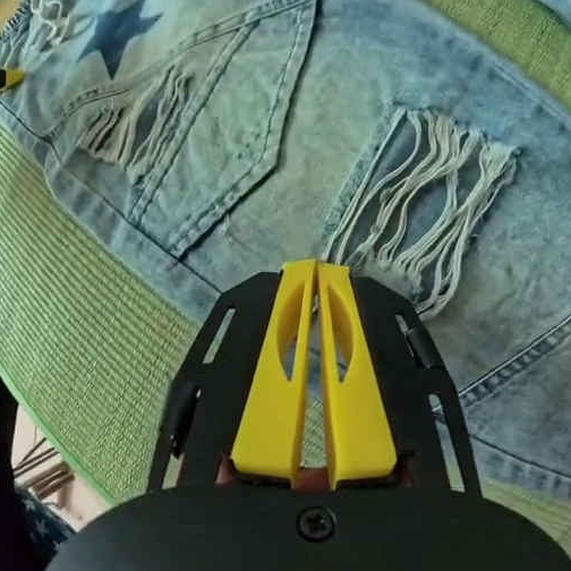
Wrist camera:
[request] I need to know: is the spot at pixel (x=468, y=279) nearer the camera than the spot at pixel (x=76, y=263) is? True or false?
[reply] True.
[request] How far into the scene is the spot at pixel (x=50, y=154), counting from the camera in m? Reply in plain English.
[reply] The spot at pixel (x=50, y=154) sits about 0.214 meters away.
[request] Depth to the spot at pixel (x=511, y=198), please. Report lengths in m. Reply in plain English.
[reply] Somewhere near 0.141 meters.
[request] Could you tell me how far apart the spot at pixel (x=76, y=263) and the spot at pixel (x=383, y=448) really are in m? Reply in plain English.
[reply] I'd say 0.231 meters.
[request] Is the spot at pixel (x=365, y=446) or the spot at pixel (x=308, y=237) the nearer one? Reply in plain English.
[reply] I'd say the spot at pixel (x=365, y=446).
[request] Give me the range from the camera to the spot at pixel (x=383, y=448). Report lengths in m. Reply in plain English.
[reply] I'd estimate 0.062 meters.
